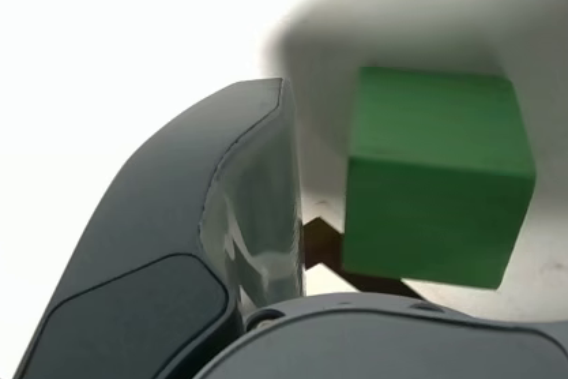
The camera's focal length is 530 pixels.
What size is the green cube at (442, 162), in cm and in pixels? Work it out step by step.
Real size ≈ 5.4 cm
Opposite edges: (432, 280), (450, 74)
Size in pixels = √((450 − 432)² + (280 − 74)²) = 207 px
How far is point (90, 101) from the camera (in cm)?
17.3
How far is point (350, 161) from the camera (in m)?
0.119
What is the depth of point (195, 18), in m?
0.147
